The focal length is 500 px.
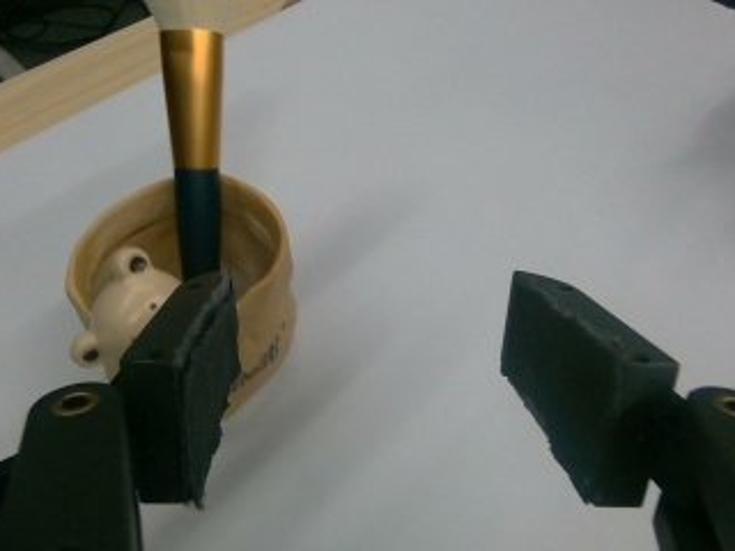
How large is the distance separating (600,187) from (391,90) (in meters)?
0.15

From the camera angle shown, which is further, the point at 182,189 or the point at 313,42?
the point at 313,42

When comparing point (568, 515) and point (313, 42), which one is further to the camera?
point (313, 42)

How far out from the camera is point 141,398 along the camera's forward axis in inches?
2.70

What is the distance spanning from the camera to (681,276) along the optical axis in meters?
0.29

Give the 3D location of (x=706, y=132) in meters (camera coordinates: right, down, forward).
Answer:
(0.239, -0.102, 0.371)

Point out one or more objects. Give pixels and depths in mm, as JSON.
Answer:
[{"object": "cup", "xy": [262, 290], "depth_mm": 170}, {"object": "brush handle", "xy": [196, 161], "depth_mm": 177}]

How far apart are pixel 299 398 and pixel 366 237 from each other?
0.330 ft

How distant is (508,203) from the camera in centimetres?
31.1

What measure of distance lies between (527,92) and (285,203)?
20.6 cm

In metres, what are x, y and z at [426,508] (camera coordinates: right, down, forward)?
(0.024, 0.098, 0.211)

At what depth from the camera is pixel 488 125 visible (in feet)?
1.15

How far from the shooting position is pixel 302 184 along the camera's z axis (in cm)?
30.1

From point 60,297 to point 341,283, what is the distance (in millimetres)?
144

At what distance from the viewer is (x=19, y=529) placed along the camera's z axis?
0.153 ft

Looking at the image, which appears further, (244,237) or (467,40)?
(467,40)

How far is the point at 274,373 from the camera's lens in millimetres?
222

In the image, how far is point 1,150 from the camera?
315mm
